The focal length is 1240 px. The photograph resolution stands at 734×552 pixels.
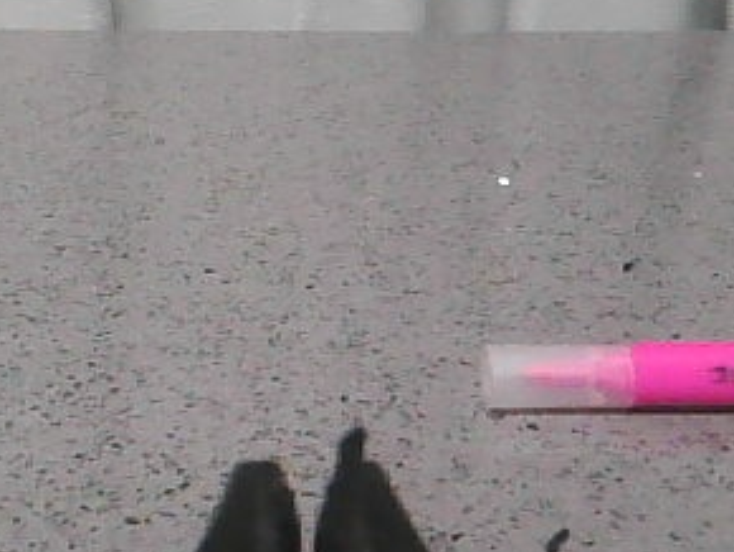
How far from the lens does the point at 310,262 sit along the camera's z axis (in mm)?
379

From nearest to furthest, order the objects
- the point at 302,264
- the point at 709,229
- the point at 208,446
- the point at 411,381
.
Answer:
the point at 208,446
the point at 411,381
the point at 302,264
the point at 709,229

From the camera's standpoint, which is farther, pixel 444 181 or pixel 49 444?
pixel 444 181

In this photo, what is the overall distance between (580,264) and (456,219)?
48 mm

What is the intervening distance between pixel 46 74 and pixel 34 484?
304 mm

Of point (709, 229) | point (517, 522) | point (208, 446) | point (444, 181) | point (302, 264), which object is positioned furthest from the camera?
point (444, 181)

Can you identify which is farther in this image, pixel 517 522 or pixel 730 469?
pixel 730 469

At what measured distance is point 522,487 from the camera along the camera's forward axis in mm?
281

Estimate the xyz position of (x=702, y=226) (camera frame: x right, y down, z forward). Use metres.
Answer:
(0.110, -0.017, 0.415)

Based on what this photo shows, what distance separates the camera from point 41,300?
13.80 inches

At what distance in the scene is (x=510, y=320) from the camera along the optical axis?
0.35m

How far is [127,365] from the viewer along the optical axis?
1.050ft

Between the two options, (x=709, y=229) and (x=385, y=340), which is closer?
(x=385, y=340)

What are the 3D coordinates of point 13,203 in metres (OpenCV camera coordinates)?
(-0.118, -0.024, 0.412)

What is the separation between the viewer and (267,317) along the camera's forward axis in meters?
0.35

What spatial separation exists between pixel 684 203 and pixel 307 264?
0.14 meters

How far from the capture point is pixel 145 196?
16.55 inches

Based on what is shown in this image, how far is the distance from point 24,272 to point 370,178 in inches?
5.22

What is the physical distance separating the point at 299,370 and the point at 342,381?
0.46 inches

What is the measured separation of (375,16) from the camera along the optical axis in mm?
621

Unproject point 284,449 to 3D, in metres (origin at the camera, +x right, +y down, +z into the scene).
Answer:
(-0.019, 0.040, 0.290)

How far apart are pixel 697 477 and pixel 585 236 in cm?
13.0

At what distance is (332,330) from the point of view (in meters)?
0.34
